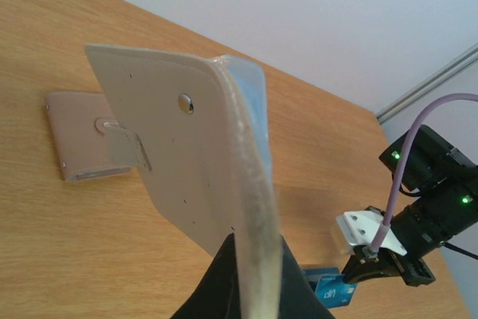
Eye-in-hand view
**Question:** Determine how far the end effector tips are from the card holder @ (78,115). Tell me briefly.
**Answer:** It measures 0.332 metres.

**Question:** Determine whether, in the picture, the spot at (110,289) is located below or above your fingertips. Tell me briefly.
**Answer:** In the picture, the spot at (110,289) is below the fingertips.

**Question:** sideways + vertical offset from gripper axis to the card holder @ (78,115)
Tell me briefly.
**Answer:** Go 0.203 metres to the left and 0.056 metres down.

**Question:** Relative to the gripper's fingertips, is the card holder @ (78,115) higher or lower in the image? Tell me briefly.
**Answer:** In the image, the card holder @ (78,115) appears higher than the gripper's fingertips.

